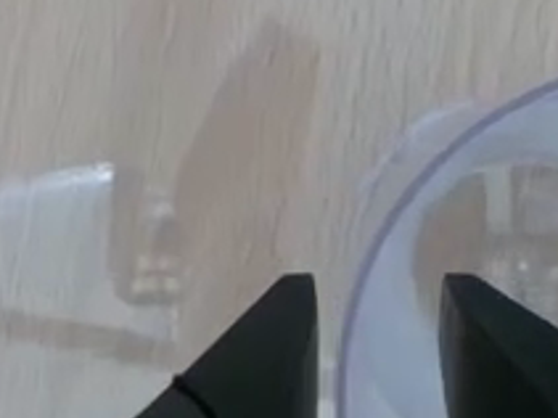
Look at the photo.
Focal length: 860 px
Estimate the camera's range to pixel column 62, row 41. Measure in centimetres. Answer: 17.3 centimetres
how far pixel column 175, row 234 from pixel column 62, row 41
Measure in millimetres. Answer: 45 millimetres
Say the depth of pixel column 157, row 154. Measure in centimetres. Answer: 17.5 centimetres
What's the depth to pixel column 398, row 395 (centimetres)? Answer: 16.6 centimetres
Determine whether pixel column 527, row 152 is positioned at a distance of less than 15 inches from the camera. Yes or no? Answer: yes
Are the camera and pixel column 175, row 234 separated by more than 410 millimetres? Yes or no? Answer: no
